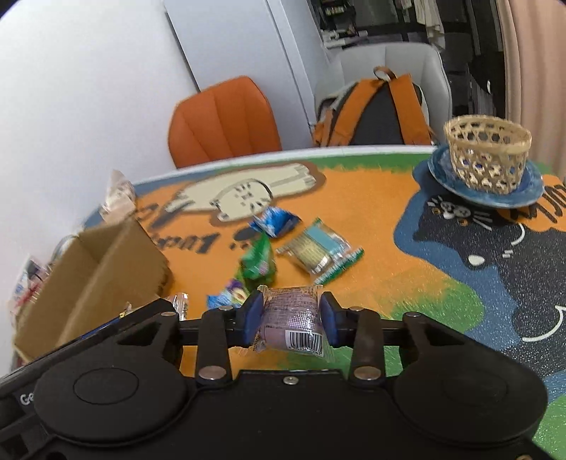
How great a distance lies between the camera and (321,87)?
795 millimetres

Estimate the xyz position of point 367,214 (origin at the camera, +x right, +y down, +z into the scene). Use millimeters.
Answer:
(91, -23, 304)

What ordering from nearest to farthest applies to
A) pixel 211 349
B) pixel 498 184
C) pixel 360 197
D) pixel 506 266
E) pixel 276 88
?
1. pixel 211 349
2. pixel 506 266
3. pixel 498 184
4. pixel 360 197
5. pixel 276 88

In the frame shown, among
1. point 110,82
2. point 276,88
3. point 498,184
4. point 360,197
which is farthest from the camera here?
point 276,88

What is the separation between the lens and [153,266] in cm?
26.7

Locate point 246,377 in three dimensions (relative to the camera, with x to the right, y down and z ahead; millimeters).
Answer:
(-11, 35, 56)

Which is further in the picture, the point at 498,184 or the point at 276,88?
the point at 276,88

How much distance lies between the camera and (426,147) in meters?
0.382

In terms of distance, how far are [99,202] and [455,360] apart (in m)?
1.021

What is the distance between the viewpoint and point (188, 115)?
1002mm

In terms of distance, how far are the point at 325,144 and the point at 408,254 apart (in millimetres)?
544

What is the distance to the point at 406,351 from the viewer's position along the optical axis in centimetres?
7.5

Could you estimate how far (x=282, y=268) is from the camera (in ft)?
0.915

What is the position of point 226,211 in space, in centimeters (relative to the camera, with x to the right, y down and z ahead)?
(-9.9, -3.4, 40.5)

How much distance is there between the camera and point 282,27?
78.9 cm

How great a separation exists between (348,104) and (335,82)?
16.4 centimetres

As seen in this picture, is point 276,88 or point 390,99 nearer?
point 390,99

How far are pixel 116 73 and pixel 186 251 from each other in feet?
2.978

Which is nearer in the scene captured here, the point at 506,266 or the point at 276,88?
the point at 506,266

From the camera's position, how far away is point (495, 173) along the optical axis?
0.212 metres

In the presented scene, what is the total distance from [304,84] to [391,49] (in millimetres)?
400

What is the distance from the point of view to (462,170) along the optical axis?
256 millimetres

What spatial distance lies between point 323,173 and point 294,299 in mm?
301
